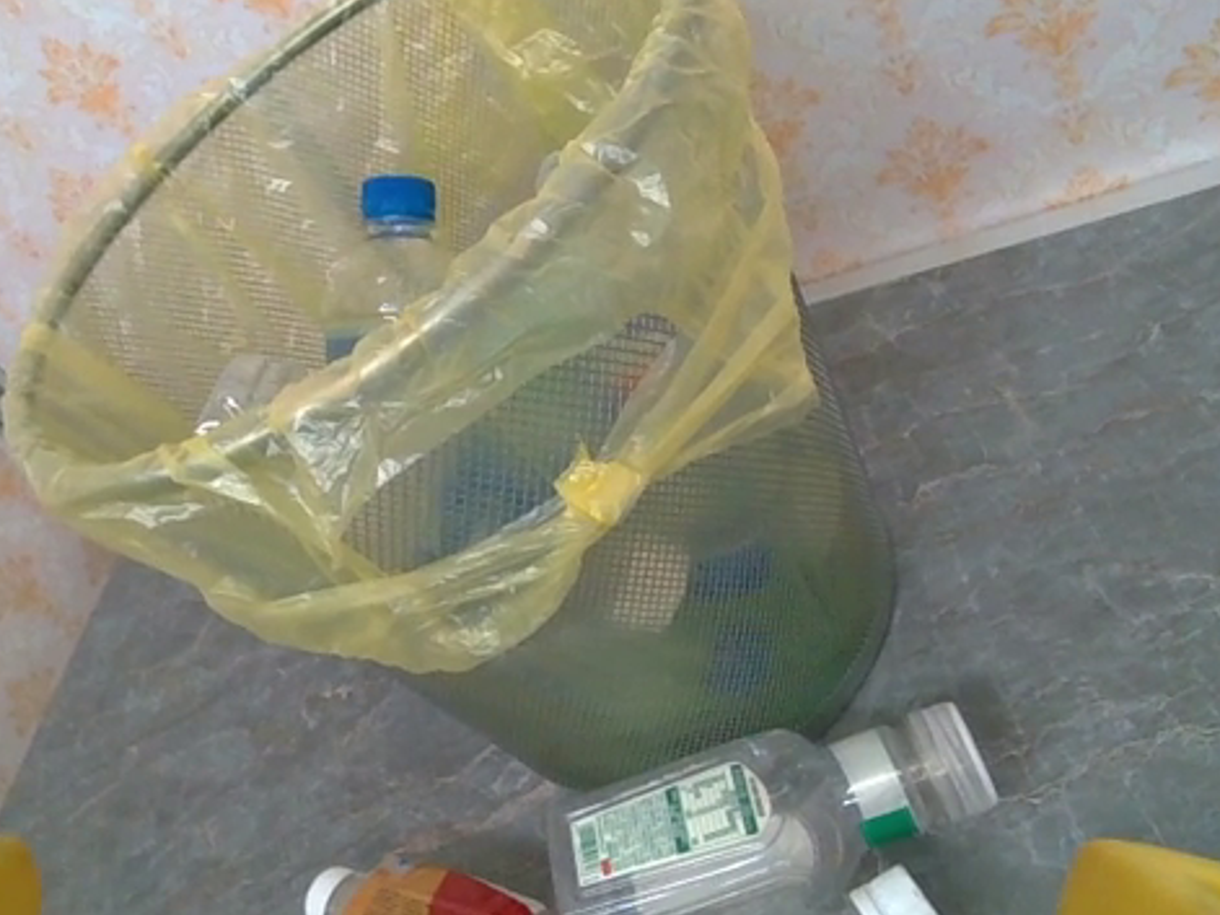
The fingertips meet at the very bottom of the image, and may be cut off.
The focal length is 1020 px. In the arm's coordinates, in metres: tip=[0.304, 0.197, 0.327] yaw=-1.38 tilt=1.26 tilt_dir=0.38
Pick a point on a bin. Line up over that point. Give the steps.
Bin: at (490, 413)
Going straight down, the gripper lands: below the image
Offset right in the image: about -0.046 m
Offset up in the image: about 0.140 m
Image right, in the arm's axes = (cos(yaw), sin(yaw)) = (cos(-1.38), sin(-1.38)) = (0.190, -0.982)
Image up, in the arm's axes = (-sin(yaw), cos(yaw)) = (0.982, 0.190)
Move = offset right * image right + offset up * image up = -0.046 * (0.190, -0.982) + 0.140 * (0.982, 0.190) = (0.129, 0.072) m
New position = tip + move = (0.304, 0.197) + (0.129, 0.072) = (0.433, 0.269) m
Distance to move = sqrt(0.129^2 + 0.072^2) = 0.148 m
Lined up to begin with (within 0.02 m)? 0.148 >= 0.02, so no
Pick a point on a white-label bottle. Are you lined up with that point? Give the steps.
White-label bottle: at (734, 830)
Going straight down, the gripper lands: below the image
Offset right in the image: about -0.070 m
Offset up in the image: about 0.123 m
Image right, in the arm's axes = (cos(yaw), sin(yaw)) = (cos(-1.38), sin(-1.38)) = (0.190, -0.982)
Image up, in the arm's axes = (-sin(yaw), cos(yaw)) = (0.982, 0.190)
Move = offset right * image right + offset up * image up = -0.070 * (0.190, -0.982) + 0.123 * (0.982, 0.190) = (0.107, 0.092) m
New position = tip + move = (0.304, 0.197) + (0.107, 0.092) = (0.411, 0.289) m
Distance to move = sqrt(0.107^2 + 0.092^2) = 0.141 m
Lined up (within 0.02 m)? 0.141 >= 0.02, so no
